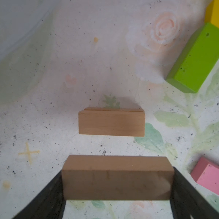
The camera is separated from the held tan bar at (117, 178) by 8.1 cm.
